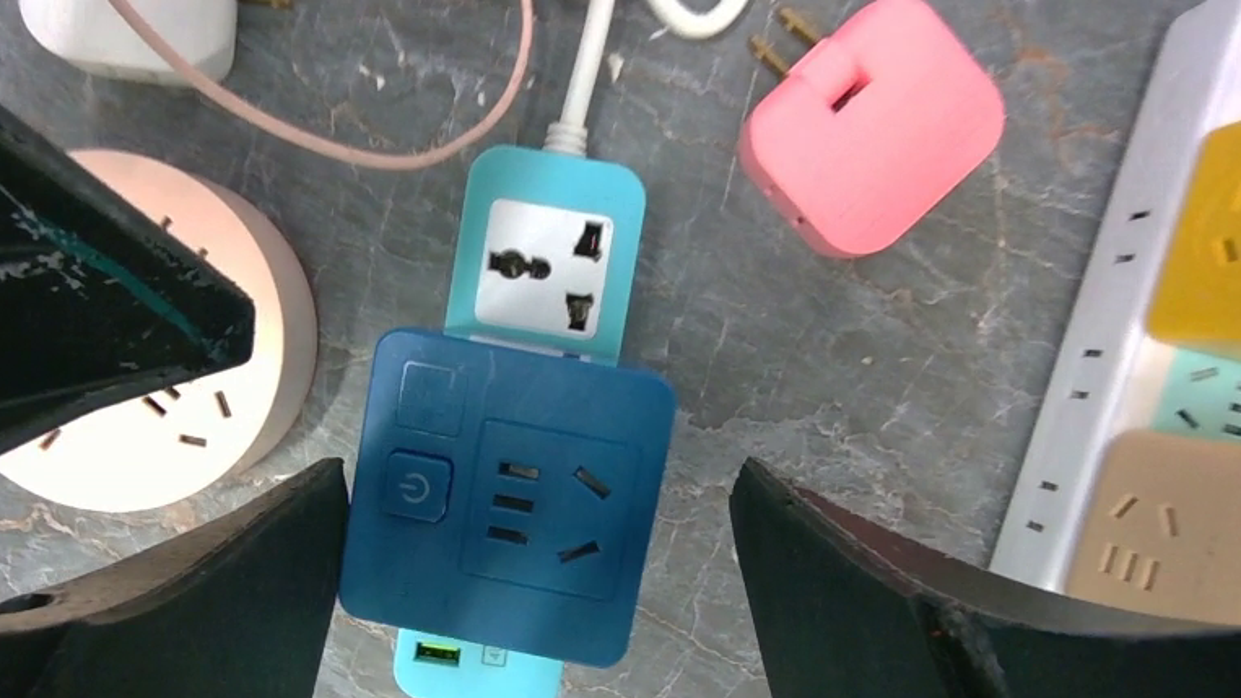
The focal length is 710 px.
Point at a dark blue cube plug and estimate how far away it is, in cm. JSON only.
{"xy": [514, 497], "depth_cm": 13.5}
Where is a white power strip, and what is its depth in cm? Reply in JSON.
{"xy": [1116, 326], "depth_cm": 20.2}
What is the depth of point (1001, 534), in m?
0.23
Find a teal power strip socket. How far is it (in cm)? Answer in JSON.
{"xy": [552, 244], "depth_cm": 19.0}
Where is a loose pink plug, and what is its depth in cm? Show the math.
Position in the image: (870, 121)
Endpoints: (805, 56), (937, 201)
Size in pixels = sqrt((937 - 805)**2 + (201 - 56)**2) = 196 px
Physical size ~ 5.7 cm
Distance from the camera = focal length * physical size / size in pixels = 710 * 5.7 / 196 = 20.6 cm
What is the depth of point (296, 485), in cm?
12.4
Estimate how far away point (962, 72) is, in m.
0.20
